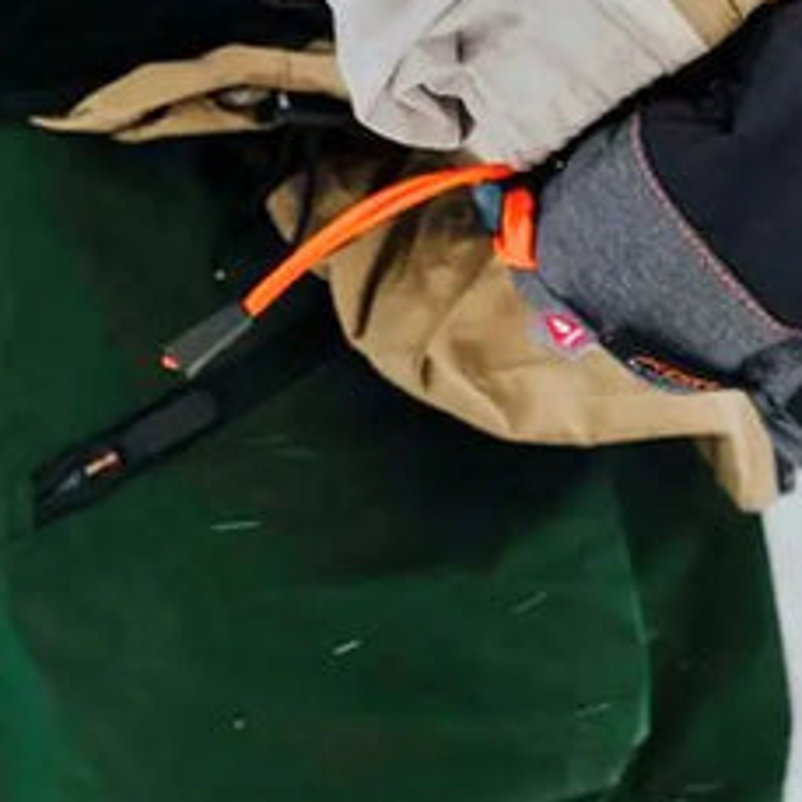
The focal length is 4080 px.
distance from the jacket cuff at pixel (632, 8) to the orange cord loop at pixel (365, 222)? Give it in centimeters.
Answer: About 14.9 centimeters.
